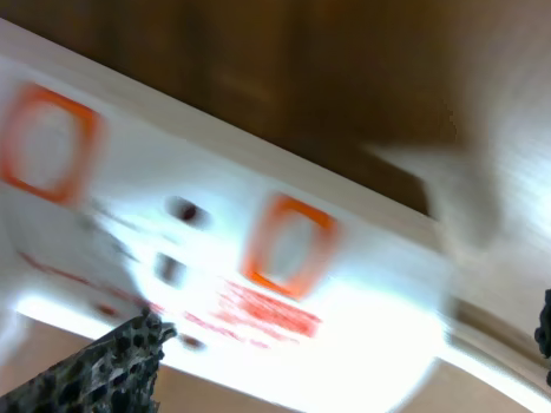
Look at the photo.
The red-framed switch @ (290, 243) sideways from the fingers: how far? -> Left 10 mm
